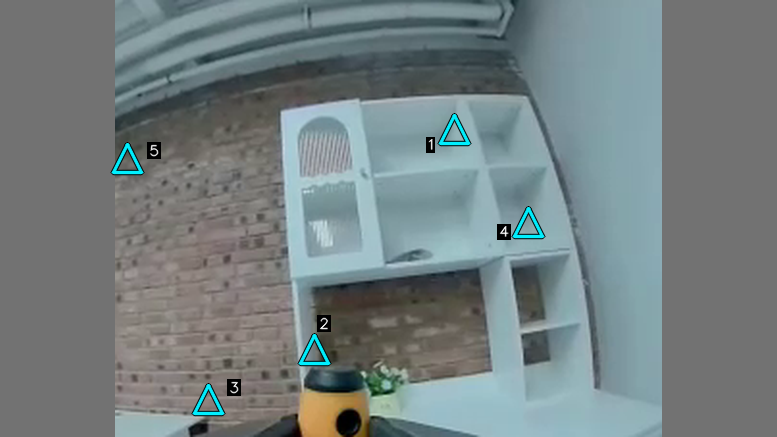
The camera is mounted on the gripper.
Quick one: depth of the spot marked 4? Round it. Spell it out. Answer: one hundred twenty-two centimetres
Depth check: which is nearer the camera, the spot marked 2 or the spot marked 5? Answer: the spot marked 2
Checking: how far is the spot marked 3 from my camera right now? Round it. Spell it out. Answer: ninety-five centimetres
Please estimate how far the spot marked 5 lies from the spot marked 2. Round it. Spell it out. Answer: one hundred fifty-five centimetres
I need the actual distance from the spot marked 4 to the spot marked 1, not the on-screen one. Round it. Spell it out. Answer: forty-nine centimetres
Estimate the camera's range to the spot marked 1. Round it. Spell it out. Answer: one hundred twenty-six centimetres
